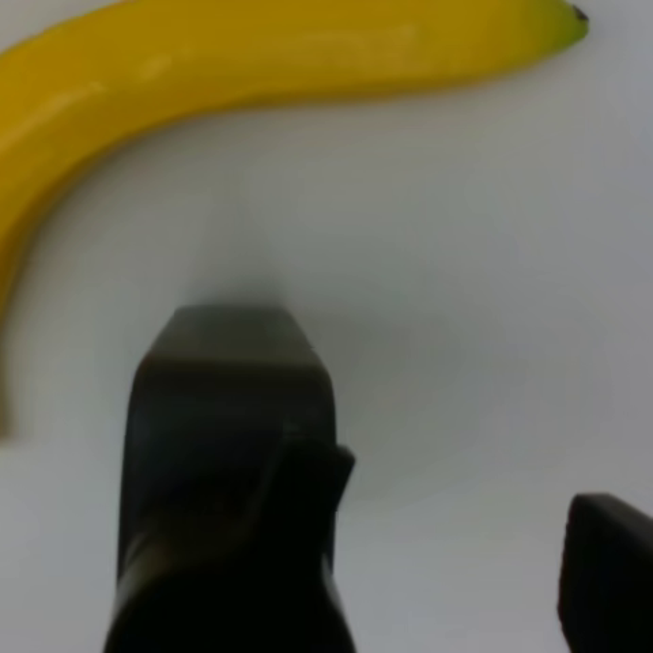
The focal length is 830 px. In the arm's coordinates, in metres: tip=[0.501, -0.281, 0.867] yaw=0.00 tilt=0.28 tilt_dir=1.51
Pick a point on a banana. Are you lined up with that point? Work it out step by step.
Banana: pixel (119, 71)
Where the gripper would land: (237, 535)
Error right in the image ≈ -0.023 m
Error up in the image ≈ 0.082 m
Image right, in the arm's axes = (cos(yaw), sin(yaw)) = (cos(0.00), sin(0.00)) = (1.000, 0.000)
Image up, in the arm's axes = (-sin(yaw), cos(yaw)) = (0.000, 1.000)
Move = error right × image right + error up × image up = -0.023 × (1.000, 0.000) + 0.082 × (0.000, 1.000) = (-0.023, 0.082) m
New position = tip + move = (0.501, -0.281) + (-0.023, 0.082) = (0.478, -0.199) m
Length of the move = √((-0.023)² + 0.082²) = 0.085 m
Lined up (within 0.02 m)? 0.085 ≥ 0.02, so no
